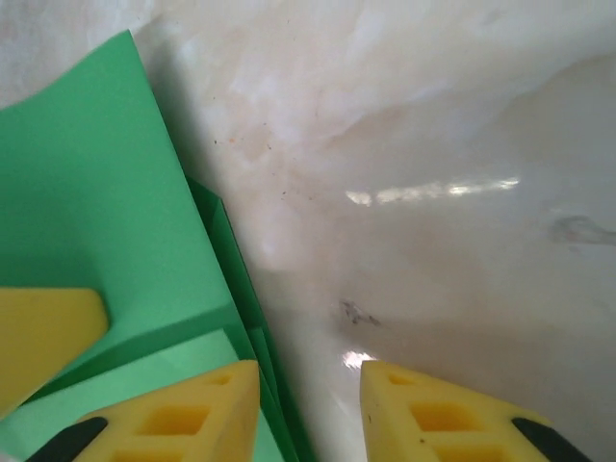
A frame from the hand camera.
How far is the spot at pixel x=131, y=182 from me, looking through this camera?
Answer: ~116 mm
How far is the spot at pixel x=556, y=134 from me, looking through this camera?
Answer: ~71 mm
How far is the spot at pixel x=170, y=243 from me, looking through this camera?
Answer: ~114 mm
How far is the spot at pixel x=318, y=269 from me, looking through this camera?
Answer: ~106 mm
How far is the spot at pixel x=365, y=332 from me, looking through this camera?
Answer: ~100 mm
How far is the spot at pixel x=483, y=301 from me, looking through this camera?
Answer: ~82 mm
